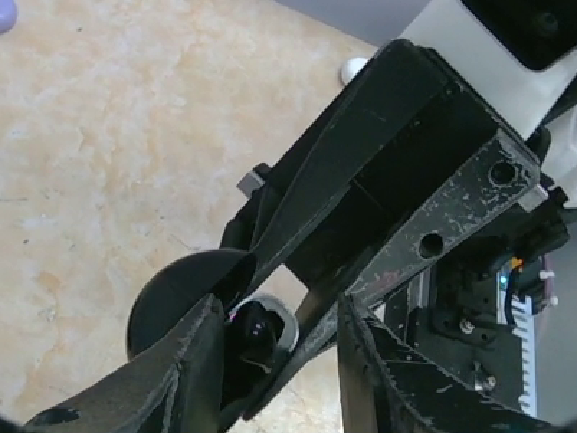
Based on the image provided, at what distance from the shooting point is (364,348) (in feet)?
0.34

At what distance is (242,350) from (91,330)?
29.3cm

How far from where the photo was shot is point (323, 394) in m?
0.45

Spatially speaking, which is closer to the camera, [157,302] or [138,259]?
[157,302]

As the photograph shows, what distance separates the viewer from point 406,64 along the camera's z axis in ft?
0.60

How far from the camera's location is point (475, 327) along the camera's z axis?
521mm

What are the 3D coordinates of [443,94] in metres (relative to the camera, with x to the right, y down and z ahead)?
(0.052, -0.041, 0.190)

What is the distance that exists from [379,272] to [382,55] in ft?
0.23

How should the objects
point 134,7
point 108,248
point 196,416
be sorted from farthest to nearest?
point 134,7 → point 108,248 → point 196,416

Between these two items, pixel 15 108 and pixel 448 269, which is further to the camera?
pixel 448 269

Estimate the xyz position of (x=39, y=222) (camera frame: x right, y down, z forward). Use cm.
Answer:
(-19.6, 0.5, 43.7)

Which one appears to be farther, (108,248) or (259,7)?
(259,7)

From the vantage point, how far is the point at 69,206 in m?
0.45

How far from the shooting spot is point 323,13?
732mm

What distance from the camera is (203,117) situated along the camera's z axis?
0.55 metres

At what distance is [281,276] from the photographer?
1.601 feet

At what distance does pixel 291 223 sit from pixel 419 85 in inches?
2.37

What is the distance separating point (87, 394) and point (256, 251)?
92 millimetres

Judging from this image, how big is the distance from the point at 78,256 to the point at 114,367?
3.65 inches

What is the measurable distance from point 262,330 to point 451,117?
9.7cm

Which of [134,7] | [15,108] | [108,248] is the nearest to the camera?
[108,248]

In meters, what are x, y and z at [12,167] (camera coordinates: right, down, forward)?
(-0.225, -0.040, 0.452)

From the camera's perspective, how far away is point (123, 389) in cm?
8.4
